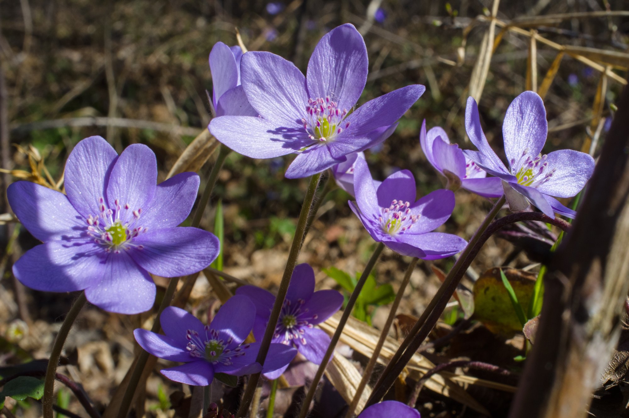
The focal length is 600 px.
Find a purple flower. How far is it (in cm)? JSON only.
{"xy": [312, 107], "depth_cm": 9.7}
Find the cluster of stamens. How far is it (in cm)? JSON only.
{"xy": [212, 347], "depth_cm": 9.3}
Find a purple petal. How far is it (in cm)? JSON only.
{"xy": [258, 136], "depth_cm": 8.9}
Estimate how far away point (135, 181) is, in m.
0.091
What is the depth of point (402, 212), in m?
0.103
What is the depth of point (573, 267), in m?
0.057
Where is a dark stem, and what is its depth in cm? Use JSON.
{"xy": [448, 293], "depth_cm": 8.3}
